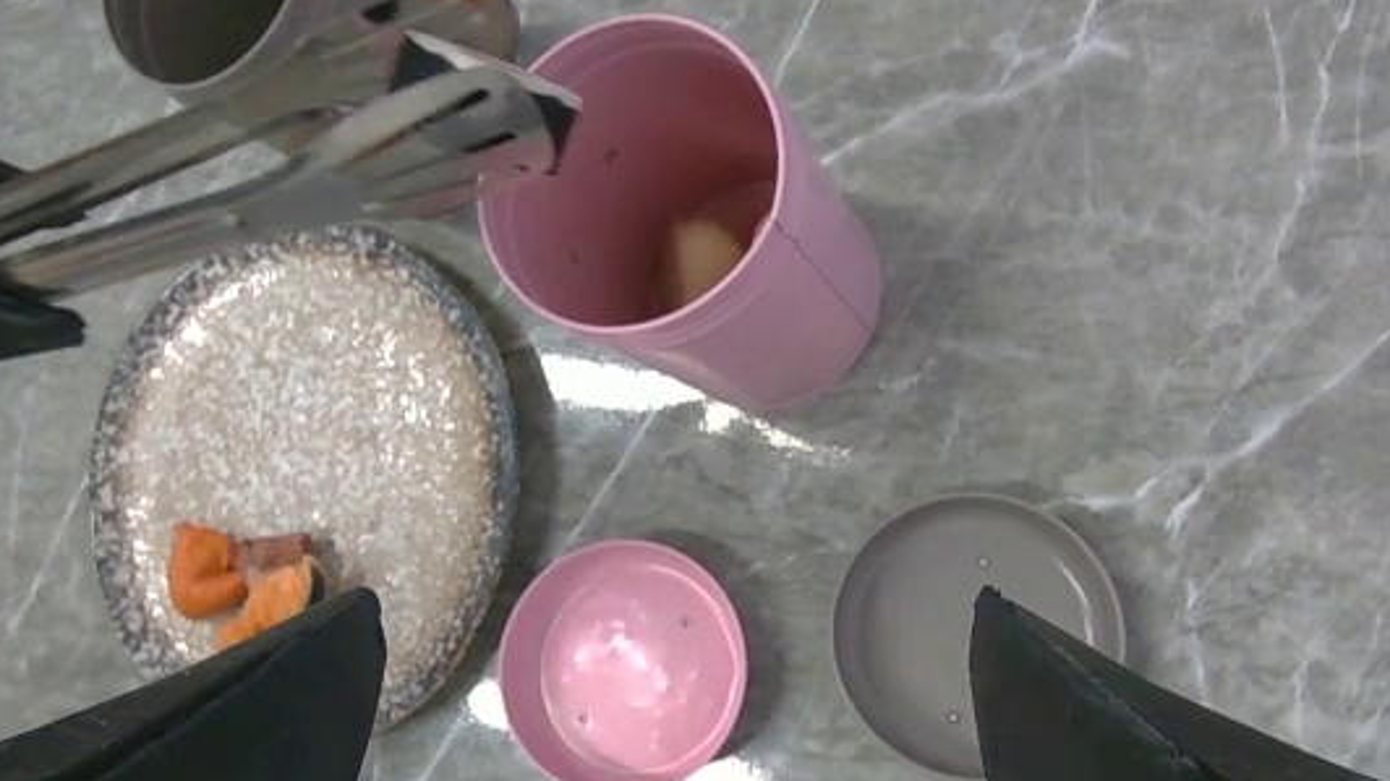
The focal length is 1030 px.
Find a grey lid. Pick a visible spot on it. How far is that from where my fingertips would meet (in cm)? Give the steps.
Where the fingertips would meet: at (669, 616), depth ≈ 14.9 cm
Grey lid: at (910, 586), depth ≈ 42.7 cm
Forward = object depth - fingertip depth = 42.7 - 14.9 = 27.8 cm
Right of the fingertips ≈ 9.0 cm
Down from the fingertips ≈ 2.2 cm
Total distance = √(forward² + right² + down²) = √(27.8² + 9.0² + 2.2²) = 29.3 cm
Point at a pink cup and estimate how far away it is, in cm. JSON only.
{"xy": [683, 134], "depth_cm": 40.5}
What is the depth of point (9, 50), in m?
0.653
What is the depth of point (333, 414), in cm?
53.3
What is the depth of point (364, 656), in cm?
14.2
